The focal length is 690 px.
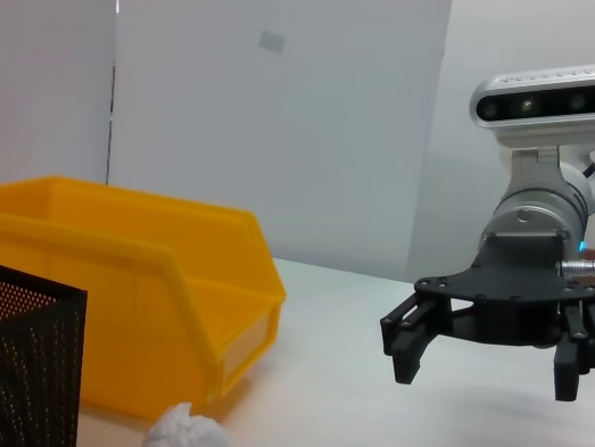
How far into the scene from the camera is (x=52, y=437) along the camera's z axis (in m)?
0.347

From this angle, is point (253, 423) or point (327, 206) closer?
point (253, 423)

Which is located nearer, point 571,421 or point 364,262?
point 571,421

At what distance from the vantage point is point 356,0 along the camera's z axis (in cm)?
82.6

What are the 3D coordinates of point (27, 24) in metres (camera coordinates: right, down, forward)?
(-0.269, -0.199, 0.688)

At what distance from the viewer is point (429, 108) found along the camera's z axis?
33.12 inches

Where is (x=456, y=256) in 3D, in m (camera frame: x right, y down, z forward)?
(0.414, 0.086, 1.830)

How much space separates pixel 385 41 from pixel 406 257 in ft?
0.869

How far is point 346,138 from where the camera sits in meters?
0.859

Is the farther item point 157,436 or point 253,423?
point 253,423

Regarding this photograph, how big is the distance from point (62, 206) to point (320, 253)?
0.392 m

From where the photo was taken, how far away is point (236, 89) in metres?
0.861

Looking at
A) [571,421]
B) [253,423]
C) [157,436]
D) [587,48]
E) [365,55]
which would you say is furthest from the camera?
[587,48]

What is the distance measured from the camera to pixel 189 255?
556 millimetres

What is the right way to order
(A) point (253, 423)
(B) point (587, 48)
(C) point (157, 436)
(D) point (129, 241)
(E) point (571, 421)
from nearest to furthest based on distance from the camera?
(C) point (157, 436)
(D) point (129, 241)
(A) point (253, 423)
(E) point (571, 421)
(B) point (587, 48)

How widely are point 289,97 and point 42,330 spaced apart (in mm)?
582

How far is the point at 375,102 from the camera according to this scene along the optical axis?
847 mm

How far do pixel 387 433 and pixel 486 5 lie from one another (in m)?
1.452

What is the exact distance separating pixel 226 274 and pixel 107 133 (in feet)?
1.350

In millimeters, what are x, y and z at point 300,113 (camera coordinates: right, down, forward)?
(4, -137, 859)

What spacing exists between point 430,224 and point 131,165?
1.087 meters

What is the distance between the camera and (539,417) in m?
0.531

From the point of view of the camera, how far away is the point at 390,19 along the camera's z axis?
826mm
